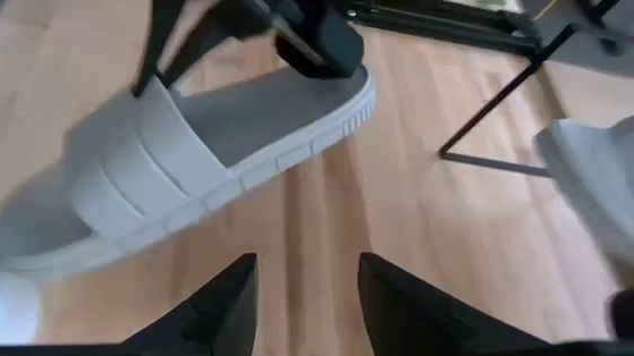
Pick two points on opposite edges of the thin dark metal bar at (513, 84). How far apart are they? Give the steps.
True size ≈ 17.9 cm
Edges: (439, 156), (574, 26)
Apparent size = √((574 - 439)² + (156 - 26)²) = 187 px
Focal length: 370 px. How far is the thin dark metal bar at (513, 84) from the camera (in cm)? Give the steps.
Distance from the camera = focal length · true size / apparent size = 370 · 17.9 / 187 = 35.4 cm
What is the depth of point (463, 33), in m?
0.56
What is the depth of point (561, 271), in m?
0.40
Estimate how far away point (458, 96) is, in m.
0.51
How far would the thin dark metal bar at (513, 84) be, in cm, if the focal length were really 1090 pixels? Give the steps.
Distance from the camera = focal length · true size / apparent size = 1090 · 17.9 / 187 = 104.3 cm
